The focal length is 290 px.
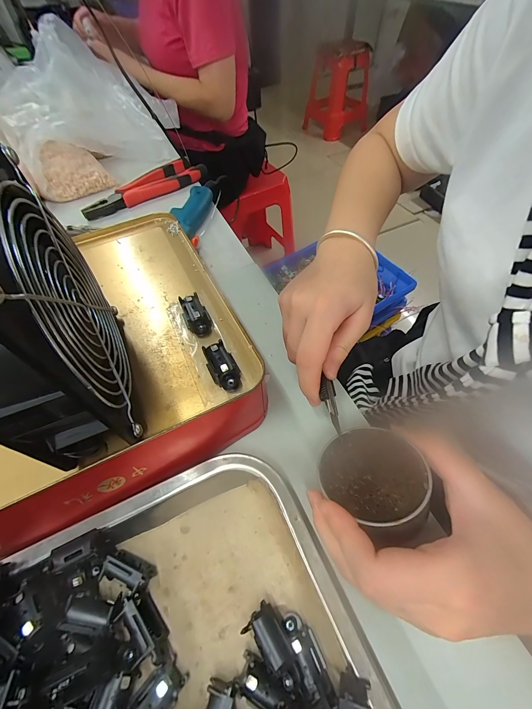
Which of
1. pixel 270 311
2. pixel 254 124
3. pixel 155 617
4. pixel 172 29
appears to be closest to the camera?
pixel 155 617

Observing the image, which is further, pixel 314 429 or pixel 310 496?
pixel 314 429

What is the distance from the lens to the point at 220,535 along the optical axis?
0.640 feet

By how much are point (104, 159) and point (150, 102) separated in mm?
143

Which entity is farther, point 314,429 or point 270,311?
point 270,311

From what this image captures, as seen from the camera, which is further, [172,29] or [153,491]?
[172,29]

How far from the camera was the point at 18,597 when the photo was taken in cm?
15.7

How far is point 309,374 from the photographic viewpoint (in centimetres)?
21.1

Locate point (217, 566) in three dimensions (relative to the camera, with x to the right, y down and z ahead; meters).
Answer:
(-0.031, 0.136, 0.184)

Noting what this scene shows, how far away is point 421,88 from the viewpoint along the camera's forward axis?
26.7 cm

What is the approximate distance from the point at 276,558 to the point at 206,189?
44.6 cm

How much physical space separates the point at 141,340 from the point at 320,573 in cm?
19.2

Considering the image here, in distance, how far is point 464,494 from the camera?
0.526 ft

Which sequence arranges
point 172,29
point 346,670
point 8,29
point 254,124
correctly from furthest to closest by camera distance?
point 8,29, point 254,124, point 172,29, point 346,670

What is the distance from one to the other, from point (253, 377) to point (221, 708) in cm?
16.5

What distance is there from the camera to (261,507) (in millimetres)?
199

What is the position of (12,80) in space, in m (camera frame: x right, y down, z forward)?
(-0.399, -0.433, 0.452)

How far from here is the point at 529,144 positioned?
179mm

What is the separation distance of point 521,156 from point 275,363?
22.3 cm

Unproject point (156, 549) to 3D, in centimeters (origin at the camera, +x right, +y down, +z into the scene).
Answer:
(-7.3, 13.0, 19.1)

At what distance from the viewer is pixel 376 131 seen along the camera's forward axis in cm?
32.5

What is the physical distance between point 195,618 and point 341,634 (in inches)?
3.29

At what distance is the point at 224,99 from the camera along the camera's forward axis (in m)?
0.75
